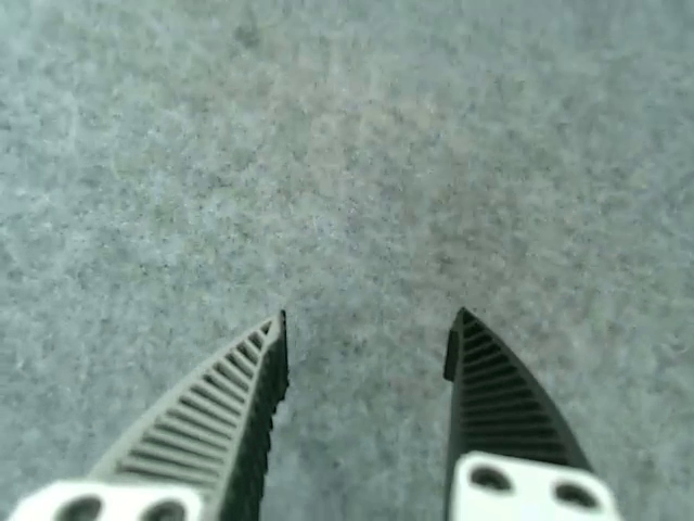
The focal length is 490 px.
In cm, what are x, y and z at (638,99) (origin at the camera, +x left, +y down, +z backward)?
(-12.5, -7.0, -20.9)

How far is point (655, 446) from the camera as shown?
167 millimetres

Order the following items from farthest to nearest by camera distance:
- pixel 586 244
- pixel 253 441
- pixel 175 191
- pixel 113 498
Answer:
pixel 586 244 > pixel 175 191 > pixel 253 441 > pixel 113 498

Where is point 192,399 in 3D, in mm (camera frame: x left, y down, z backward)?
(29, 26, -93)

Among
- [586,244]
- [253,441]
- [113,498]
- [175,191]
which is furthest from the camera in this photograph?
[586,244]

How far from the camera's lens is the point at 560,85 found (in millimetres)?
204

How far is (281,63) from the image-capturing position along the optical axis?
182 millimetres

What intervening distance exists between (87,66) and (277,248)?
91mm

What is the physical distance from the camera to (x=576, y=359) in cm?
17.0

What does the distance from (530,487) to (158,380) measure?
0.11 metres

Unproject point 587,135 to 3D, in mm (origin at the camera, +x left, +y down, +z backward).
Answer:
(-98, -52, -199)

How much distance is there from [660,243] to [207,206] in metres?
0.17

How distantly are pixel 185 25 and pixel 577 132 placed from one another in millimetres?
157

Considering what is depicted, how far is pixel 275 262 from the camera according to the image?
0.527 ft

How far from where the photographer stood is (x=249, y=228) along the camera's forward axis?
0.533 feet

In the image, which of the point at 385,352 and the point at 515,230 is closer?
the point at 385,352

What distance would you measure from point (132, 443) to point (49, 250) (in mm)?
92

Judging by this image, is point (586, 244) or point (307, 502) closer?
point (307, 502)

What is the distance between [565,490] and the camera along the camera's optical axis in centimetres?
7.4

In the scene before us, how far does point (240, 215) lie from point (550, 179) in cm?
11.8

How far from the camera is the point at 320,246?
0.541 ft

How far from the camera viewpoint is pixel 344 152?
17.7cm

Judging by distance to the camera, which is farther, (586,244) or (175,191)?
(586,244)
